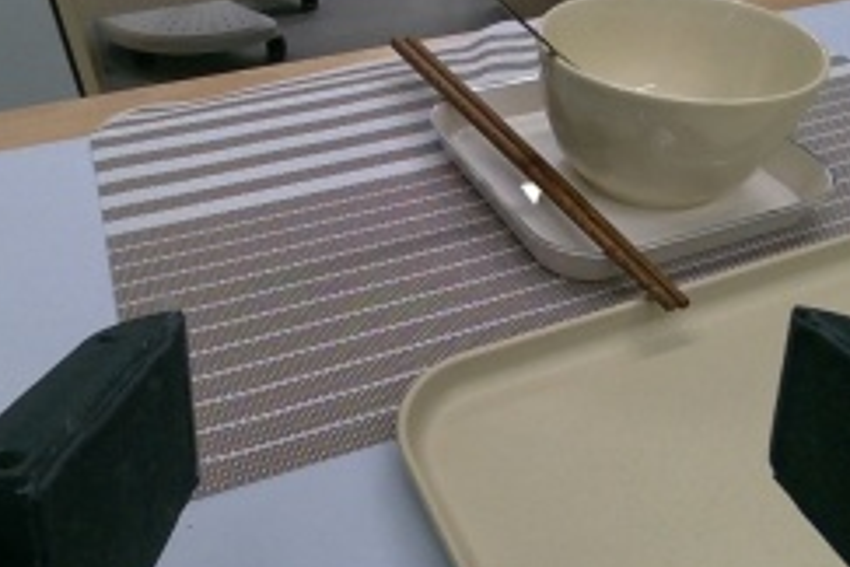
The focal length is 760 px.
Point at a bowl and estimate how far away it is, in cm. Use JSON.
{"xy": [687, 71], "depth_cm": 37.3}
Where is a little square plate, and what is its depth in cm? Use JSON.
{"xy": [788, 183], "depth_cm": 35.0}
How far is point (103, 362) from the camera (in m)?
0.082
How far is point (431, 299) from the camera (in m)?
0.301
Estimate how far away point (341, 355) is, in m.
0.278
